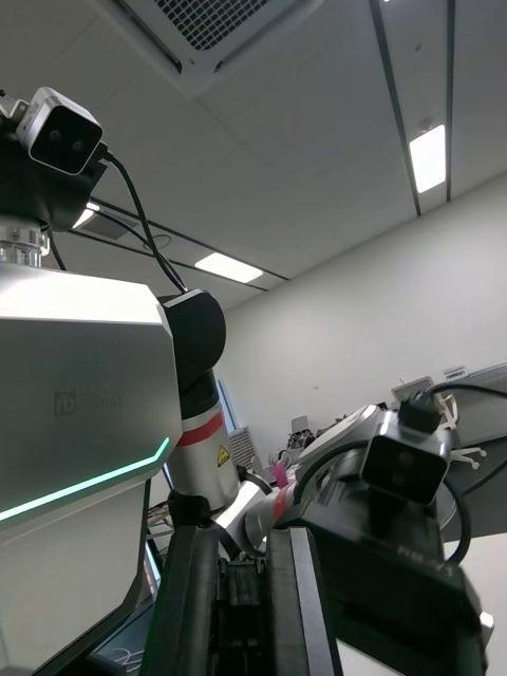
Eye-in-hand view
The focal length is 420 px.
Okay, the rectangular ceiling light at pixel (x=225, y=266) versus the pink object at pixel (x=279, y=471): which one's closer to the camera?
pink object

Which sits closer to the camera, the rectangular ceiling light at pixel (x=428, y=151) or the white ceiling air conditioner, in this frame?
white ceiling air conditioner

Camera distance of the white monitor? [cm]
401.9

